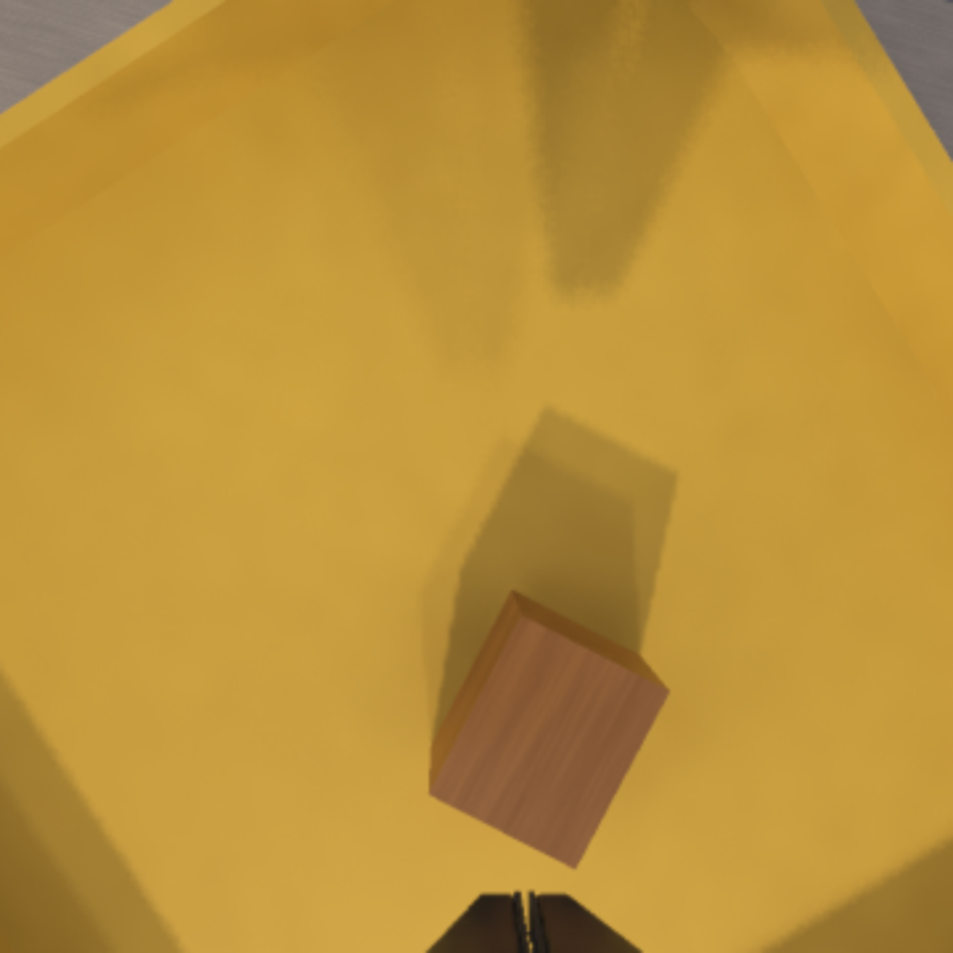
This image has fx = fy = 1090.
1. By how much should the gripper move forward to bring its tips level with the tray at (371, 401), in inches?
2.9in.
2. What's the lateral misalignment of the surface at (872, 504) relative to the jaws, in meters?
0.076m right.
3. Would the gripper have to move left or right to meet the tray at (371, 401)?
Left.
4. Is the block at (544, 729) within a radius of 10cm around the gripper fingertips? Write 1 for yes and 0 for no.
1
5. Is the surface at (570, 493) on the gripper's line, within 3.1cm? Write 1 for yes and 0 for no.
0
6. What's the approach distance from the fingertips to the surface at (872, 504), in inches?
2.9in.
